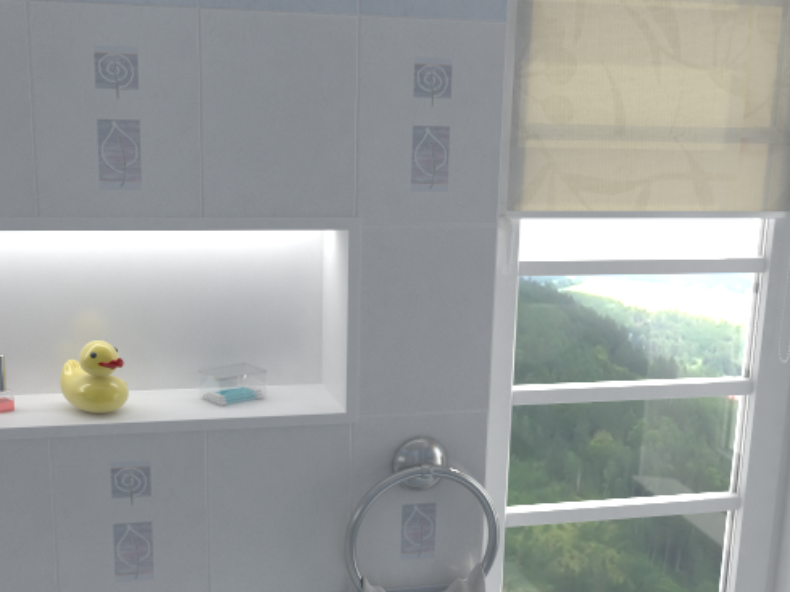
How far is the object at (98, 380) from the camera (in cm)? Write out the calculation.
Opposite edges: (94, 340), (94, 413)
Physical span ≈ 12.3 cm
Span in the image = 413 - 340 = 73 px
Focal length ≈ 1430 px
Distance = focal length · physical span / span in the image = 1430 · 12.3 / 73 = 240.9 cm
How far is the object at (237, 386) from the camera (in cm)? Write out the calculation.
Opposite edges: (200, 389), (266, 378)
Physical span ≈ 11.7 cm
Span in the image = √((266 - 200)² + (389 - 378)²) = 67 px
Distance = focal length · physical span / span in the image = 1430 · 11.7 / 67 = 249.7 cm
